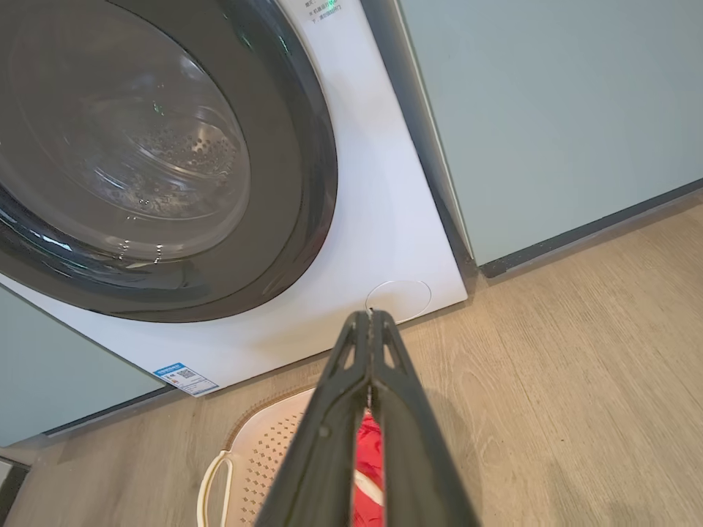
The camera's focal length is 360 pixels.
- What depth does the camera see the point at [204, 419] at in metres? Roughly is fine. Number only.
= 0.76
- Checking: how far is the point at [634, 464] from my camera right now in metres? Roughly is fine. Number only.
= 0.41
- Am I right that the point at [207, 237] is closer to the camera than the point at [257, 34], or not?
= Nope.
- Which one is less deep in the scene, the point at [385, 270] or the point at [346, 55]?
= point at [346, 55]
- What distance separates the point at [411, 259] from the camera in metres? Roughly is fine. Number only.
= 0.55
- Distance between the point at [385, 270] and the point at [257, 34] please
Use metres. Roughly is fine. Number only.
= 0.36
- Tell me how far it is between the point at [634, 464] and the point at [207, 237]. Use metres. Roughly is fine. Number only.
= 0.61
